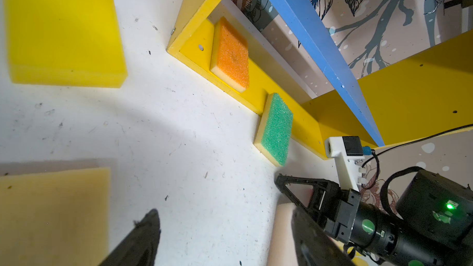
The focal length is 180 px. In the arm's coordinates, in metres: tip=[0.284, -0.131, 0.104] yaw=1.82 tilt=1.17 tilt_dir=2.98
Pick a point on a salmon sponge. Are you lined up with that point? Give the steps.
Salmon sponge: at (230, 48)
Spot straight below the gripper: (147, 222)
Error right in the image ≈ 0.070 m
Error up in the image ≈ 0.235 m
Image right, in the arm's axes = (cos(yaw), sin(yaw)) = (cos(1.82), sin(1.82)) = (-0.247, 0.969)
Image up, in the arm's axes = (-sin(yaw), cos(yaw)) = (-0.969, -0.247)
Move = error right × image right + error up × image up = 0.070 × (-0.247, 0.969) + 0.235 × (-0.969, -0.247) = (-0.245, 0.010) m
Target = tip + move = (0.284, -0.131) + (-0.245, 0.010) = (0.039, -0.121) m
Distance to move = √((-0.245)² + 0.010²) = 0.245 m
Lined up (within 0.02 m)? 0.245 ≥ 0.02, so no
